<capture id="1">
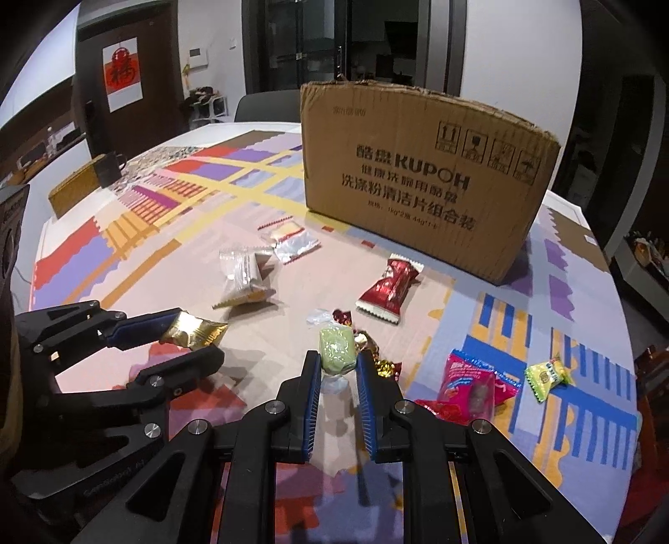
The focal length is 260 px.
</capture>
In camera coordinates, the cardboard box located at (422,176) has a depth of 19 centimetres.
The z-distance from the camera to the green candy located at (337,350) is 12 centimetres.
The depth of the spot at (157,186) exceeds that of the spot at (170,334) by 27 centimetres.
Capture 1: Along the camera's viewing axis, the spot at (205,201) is 33 centimetres out.
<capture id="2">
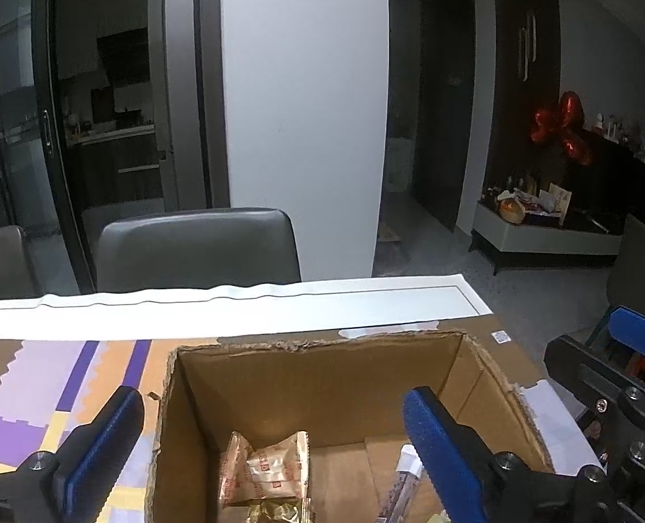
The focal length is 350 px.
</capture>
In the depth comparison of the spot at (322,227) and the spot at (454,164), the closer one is the spot at (322,227).
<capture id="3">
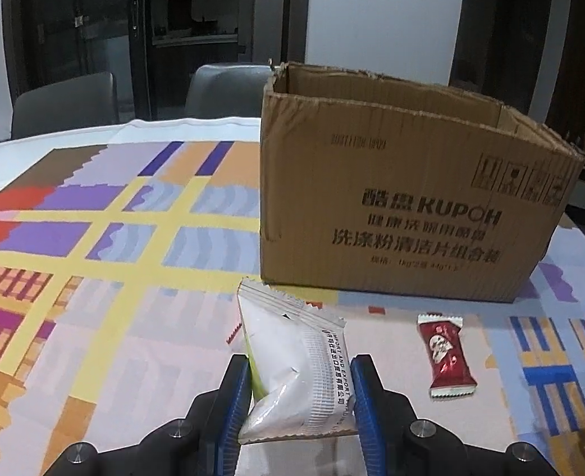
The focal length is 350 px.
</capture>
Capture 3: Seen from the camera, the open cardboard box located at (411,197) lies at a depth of 21 centimetres.
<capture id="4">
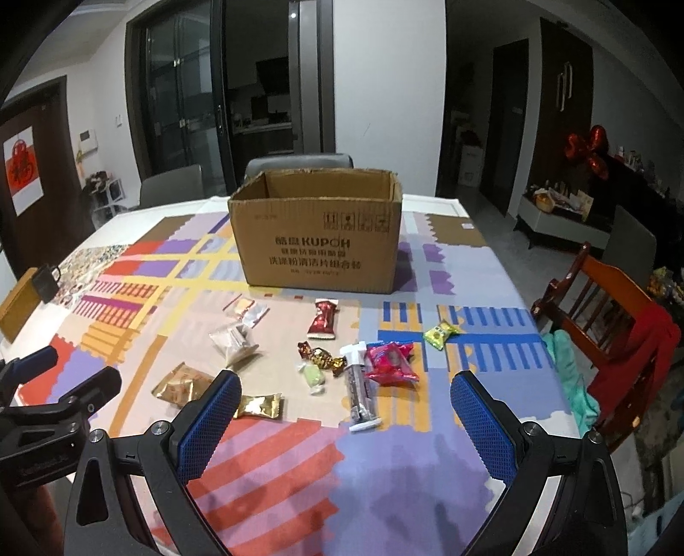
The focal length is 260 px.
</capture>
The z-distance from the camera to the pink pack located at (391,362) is 26 centimetres.
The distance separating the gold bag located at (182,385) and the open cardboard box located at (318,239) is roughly 24 centimetres.
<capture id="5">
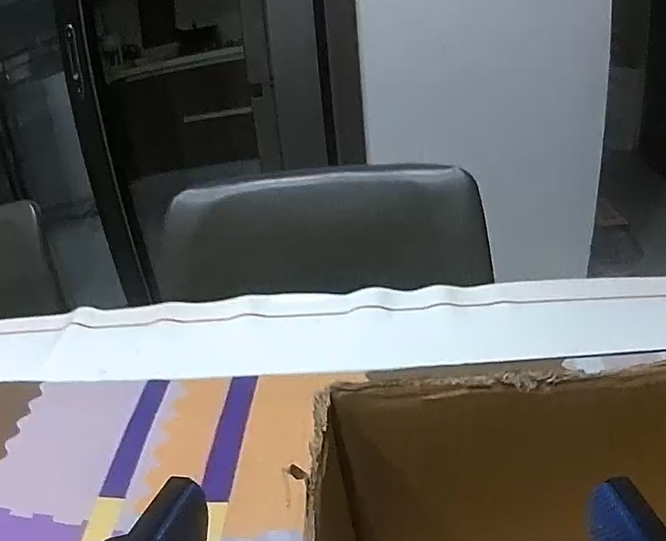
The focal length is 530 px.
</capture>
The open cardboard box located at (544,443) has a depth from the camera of 22 centimetres.
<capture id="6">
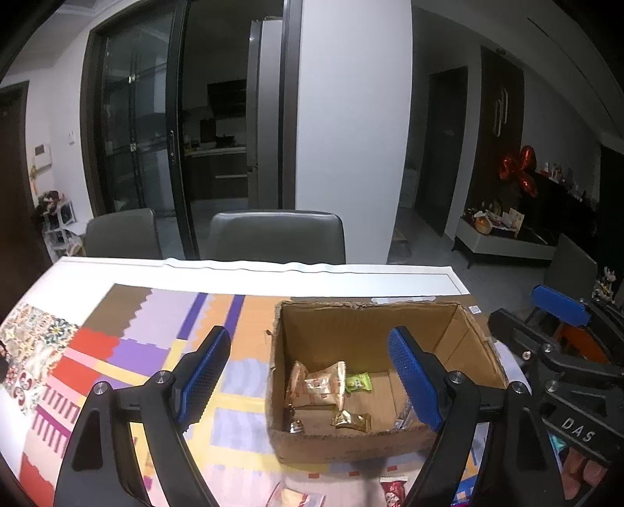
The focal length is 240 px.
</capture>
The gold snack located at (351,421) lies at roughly 26 centimetres from the camera.
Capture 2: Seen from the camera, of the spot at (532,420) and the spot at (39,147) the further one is the spot at (39,147).
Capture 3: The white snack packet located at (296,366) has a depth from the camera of 10 centimetres.
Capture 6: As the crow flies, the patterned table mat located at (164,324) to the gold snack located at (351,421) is 38 centimetres.
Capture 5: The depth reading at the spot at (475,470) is 23 centimetres.
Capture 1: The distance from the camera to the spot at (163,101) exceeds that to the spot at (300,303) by 112 centimetres.
